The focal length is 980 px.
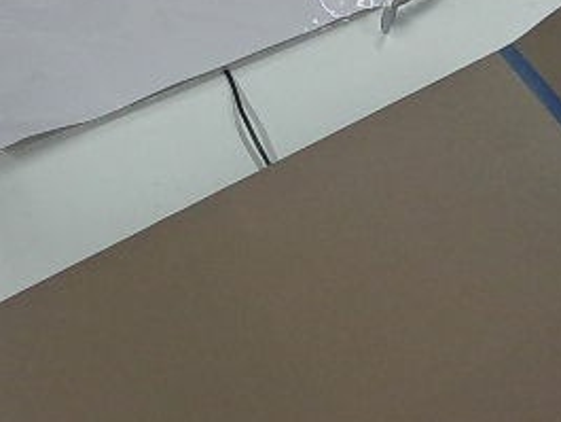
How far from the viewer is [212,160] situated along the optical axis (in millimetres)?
714

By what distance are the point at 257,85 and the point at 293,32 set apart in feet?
0.178

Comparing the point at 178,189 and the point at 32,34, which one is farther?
the point at 32,34

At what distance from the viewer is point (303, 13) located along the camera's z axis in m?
0.769

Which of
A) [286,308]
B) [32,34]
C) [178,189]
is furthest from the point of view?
[32,34]

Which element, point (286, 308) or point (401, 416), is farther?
point (286, 308)

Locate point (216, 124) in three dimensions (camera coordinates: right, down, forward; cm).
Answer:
(-4.7, -6.5, 72.9)

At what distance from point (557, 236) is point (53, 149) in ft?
1.271

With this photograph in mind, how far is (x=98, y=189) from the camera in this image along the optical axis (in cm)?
71.5

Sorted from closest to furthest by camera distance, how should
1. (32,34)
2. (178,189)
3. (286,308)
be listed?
(286,308) < (178,189) < (32,34)

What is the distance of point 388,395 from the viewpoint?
19.71 inches

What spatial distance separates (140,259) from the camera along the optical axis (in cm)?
56.3

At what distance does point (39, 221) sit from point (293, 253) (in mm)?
242

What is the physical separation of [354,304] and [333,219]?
53mm

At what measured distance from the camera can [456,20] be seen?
745 millimetres

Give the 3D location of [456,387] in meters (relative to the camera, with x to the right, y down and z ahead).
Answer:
(0.088, 0.087, 0.497)

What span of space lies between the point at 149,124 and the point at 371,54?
0.577 feet

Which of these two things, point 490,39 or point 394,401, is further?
point 490,39

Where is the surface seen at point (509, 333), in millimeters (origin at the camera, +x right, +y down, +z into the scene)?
(117, 63, 506)

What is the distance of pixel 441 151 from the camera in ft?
1.855

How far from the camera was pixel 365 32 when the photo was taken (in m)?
0.753

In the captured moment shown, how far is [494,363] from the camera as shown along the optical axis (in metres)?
0.499
